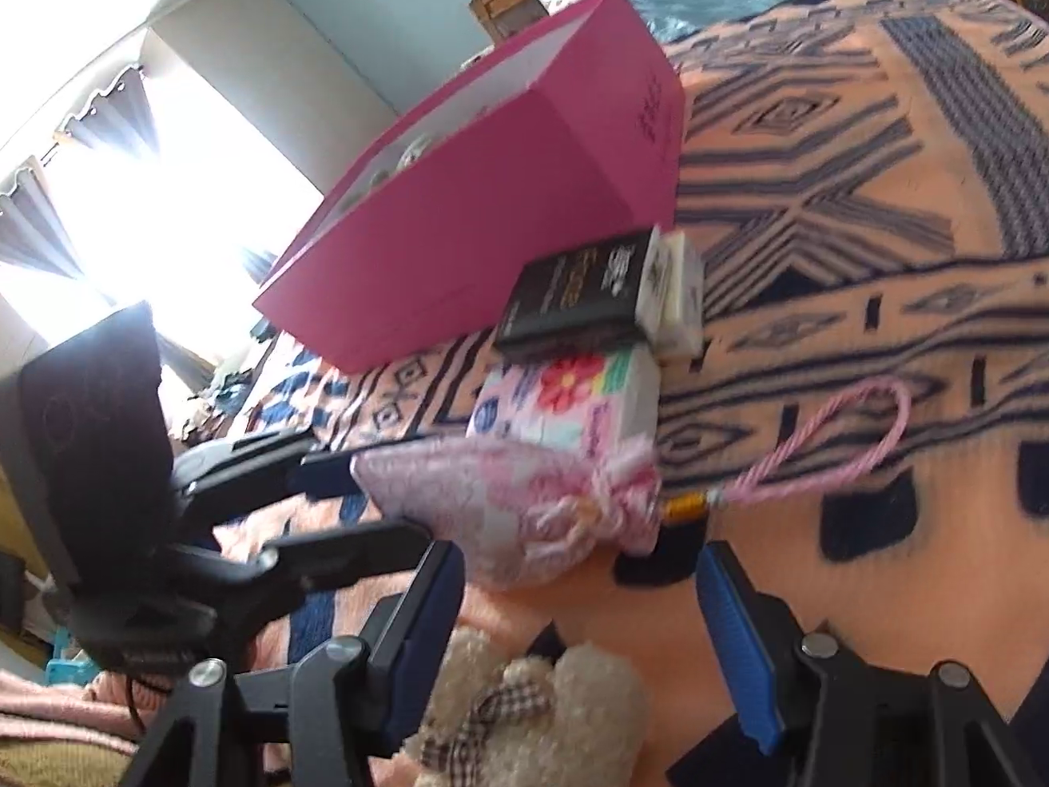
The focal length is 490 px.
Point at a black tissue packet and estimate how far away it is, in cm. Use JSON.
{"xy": [595, 296], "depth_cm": 16.4}
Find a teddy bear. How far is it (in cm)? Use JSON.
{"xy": [555, 768], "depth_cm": 9.7}
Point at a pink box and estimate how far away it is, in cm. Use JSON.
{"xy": [559, 133], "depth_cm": 16.2}
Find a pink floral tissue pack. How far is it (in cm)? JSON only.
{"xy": [578, 404], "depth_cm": 16.5}
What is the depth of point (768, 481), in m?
0.139
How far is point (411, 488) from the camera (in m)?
0.136
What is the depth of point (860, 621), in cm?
10.3
